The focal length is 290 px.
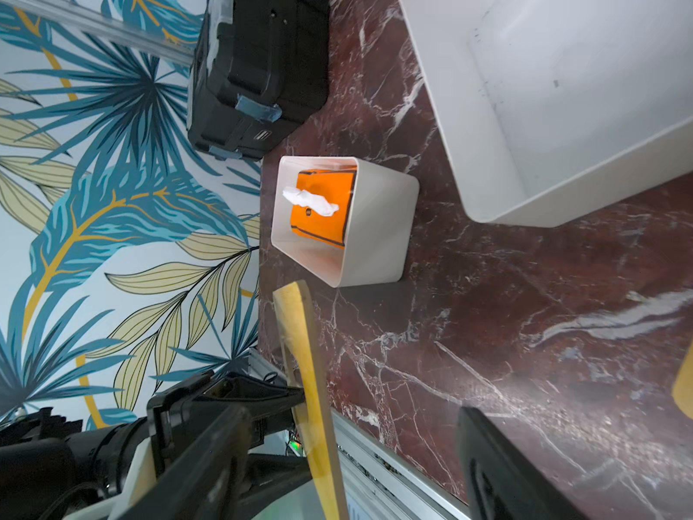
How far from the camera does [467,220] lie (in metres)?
0.291

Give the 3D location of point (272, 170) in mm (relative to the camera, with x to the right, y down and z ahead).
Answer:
(-187, -213, 738)

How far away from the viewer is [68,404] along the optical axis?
63.4 centimetres

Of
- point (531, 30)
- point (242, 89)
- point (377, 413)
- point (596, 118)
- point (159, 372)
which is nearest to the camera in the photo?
point (596, 118)

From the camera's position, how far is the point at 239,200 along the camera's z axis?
0.843 meters

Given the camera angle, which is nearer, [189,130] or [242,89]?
[242,89]

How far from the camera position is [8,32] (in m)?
0.585

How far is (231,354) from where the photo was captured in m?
0.828

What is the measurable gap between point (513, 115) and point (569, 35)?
6.0 centimetres

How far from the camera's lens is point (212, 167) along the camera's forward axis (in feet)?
2.630

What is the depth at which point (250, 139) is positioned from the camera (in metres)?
0.655

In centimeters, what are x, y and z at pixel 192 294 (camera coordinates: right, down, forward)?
(-40.5, 8.3, 77.2)

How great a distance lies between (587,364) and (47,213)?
0.913 m

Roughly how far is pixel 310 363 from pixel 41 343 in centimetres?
78.8

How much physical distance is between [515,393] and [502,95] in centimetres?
24.5

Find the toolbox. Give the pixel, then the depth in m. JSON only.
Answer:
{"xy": [255, 76], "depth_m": 0.443}

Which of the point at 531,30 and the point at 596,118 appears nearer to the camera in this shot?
the point at 596,118

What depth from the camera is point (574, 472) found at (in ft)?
0.709
